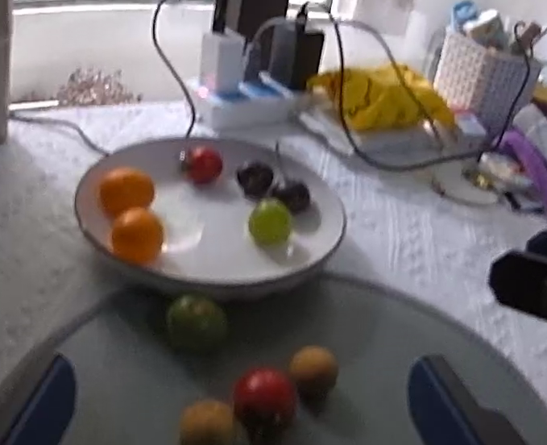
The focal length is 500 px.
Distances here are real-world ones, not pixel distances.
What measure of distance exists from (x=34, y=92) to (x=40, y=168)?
154.3cm

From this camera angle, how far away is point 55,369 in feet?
0.324

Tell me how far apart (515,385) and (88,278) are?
10.71 inches

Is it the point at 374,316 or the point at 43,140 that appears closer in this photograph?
the point at 374,316

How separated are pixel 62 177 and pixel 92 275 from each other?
11.8 cm

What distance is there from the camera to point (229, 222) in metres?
0.344

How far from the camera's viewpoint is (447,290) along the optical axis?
1.104ft

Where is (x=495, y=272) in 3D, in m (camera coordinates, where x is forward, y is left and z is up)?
(0.151, -0.074, -0.016)

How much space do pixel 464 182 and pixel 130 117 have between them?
0.338 m

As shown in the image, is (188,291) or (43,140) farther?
(43,140)

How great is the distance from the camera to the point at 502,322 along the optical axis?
31.7 centimetres

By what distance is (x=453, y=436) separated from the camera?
0.089m

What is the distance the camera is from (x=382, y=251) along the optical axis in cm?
35.9

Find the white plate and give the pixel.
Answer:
(217, 280)

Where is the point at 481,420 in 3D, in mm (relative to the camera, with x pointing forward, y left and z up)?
(86, -42, -39)

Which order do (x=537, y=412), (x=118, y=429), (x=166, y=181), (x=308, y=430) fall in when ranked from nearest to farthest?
(x=118, y=429) → (x=308, y=430) → (x=537, y=412) → (x=166, y=181)

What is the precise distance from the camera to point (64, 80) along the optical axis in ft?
5.520

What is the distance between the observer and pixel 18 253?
28.7cm
